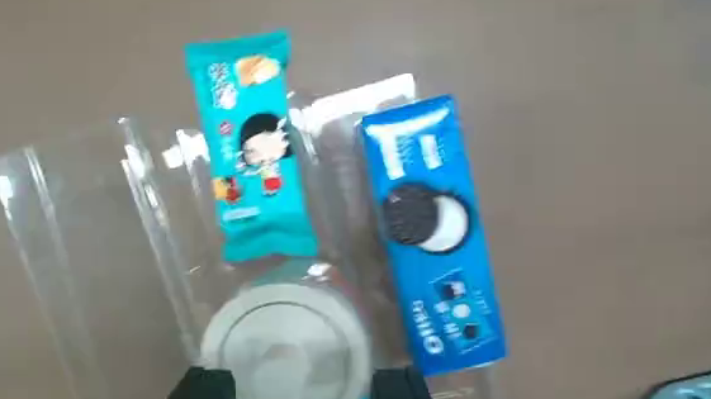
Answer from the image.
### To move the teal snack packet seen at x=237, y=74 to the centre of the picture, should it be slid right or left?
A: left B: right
B

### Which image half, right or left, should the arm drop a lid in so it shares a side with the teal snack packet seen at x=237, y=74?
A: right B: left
B

